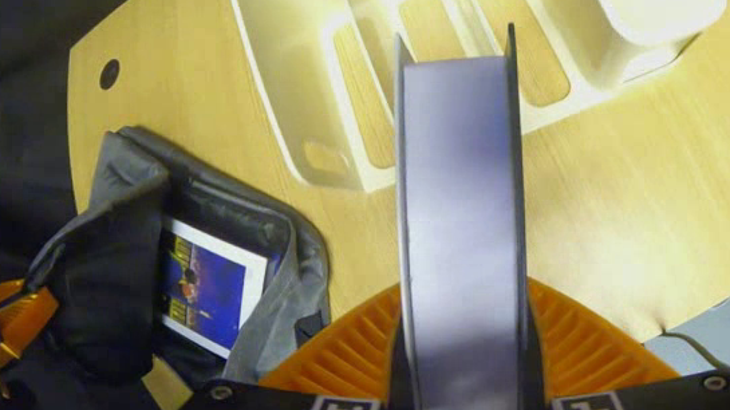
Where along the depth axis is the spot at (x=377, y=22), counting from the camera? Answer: The camera is 0.396 meters from the spot at (x=377, y=22).
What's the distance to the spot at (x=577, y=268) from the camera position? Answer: I'd say 0.332 meters.
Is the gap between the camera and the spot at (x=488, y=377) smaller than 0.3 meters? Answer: yes
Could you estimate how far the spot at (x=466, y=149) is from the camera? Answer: It's about 0.113 meters away.
